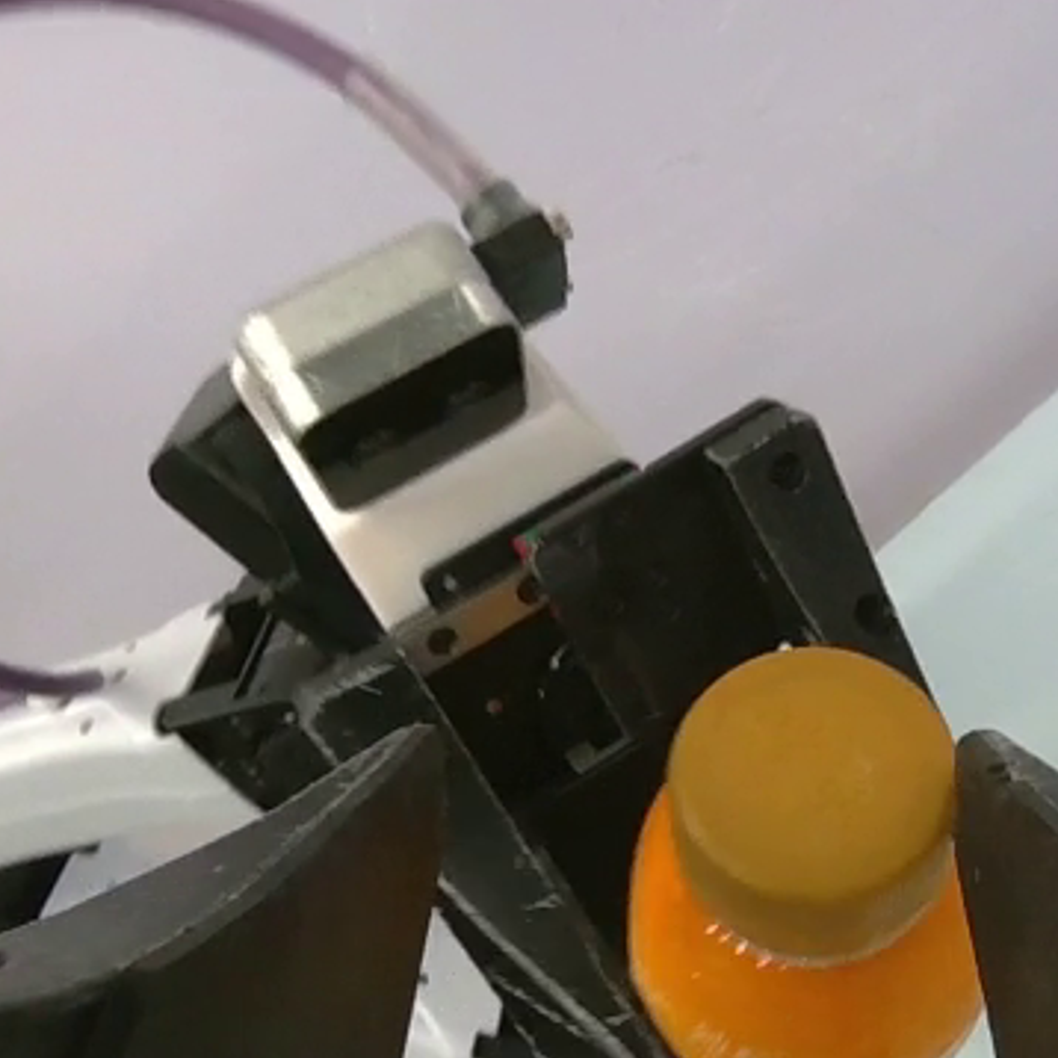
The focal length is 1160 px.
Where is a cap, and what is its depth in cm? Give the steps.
Position in the image: (814, 758)
Edges: (811, 648), (811, 956)
Size in pixels = 956 − 648 = 308 px
Physical size ≈ 3.9 cm
Depth = focal length × physical size / size in pixels = 1160 × 3.9 / 308 = 14.7 cm
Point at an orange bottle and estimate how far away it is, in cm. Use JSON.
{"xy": [805, 979], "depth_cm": 15.2}
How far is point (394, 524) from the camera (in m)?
0.22
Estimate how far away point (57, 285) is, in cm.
60.5
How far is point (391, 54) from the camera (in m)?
0.62
